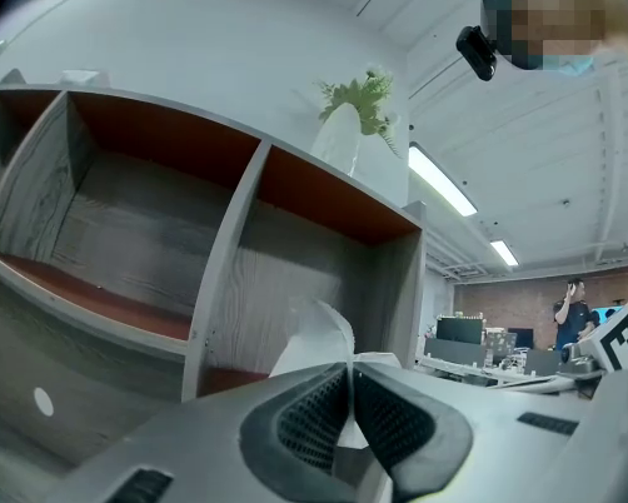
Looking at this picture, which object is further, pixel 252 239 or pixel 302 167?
pixel 252 239

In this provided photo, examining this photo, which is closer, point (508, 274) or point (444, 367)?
point (444, 367)

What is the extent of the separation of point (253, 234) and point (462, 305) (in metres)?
5.317

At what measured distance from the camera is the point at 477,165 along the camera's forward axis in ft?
4.971

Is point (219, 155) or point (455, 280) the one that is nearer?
point (219, 155)

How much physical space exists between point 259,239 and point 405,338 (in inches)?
10.37

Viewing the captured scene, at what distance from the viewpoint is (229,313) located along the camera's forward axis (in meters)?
0.256

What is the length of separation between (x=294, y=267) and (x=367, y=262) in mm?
146

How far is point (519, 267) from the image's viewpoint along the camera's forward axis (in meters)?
2.724

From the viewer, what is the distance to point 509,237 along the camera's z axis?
223.4cm

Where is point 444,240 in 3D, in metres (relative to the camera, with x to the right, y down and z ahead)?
(2.396, -0.250, 2.993)

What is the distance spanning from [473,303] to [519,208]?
2.905 m

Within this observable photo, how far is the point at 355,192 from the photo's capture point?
0.230 meters

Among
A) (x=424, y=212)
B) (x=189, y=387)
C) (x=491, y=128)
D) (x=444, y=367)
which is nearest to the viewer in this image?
(x=189, y=387)

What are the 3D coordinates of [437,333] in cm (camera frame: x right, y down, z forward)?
(151.2, 101.0, 189.0)

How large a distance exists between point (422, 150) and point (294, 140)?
1.404 metres

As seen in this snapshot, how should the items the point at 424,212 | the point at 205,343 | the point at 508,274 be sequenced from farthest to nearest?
the point at 508,274 → the point at 424,212 → the point at 205,343

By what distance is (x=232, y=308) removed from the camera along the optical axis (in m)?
0.259

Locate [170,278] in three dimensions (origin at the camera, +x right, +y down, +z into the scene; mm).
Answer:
(-196, 32, 232)

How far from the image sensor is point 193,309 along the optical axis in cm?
23.6

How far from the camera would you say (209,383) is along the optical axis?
0.605ft

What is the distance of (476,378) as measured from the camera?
4.347 ft

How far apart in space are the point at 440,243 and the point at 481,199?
131.9 centimetres
